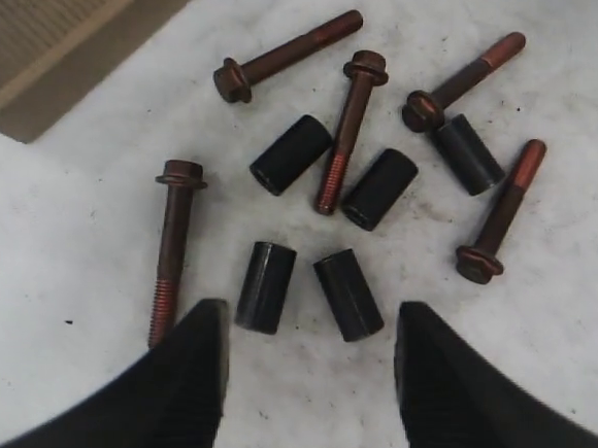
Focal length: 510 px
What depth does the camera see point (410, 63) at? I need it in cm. The camera is 23.2cm from point (410, 63).
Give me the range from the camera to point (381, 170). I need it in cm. Depth: 20.8cm.
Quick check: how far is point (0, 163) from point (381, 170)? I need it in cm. Just about 15.2cm.
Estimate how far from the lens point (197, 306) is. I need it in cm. It's 11.2cm away.
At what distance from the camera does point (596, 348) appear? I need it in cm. About 22.6cm from the camera.
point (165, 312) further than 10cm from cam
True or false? true
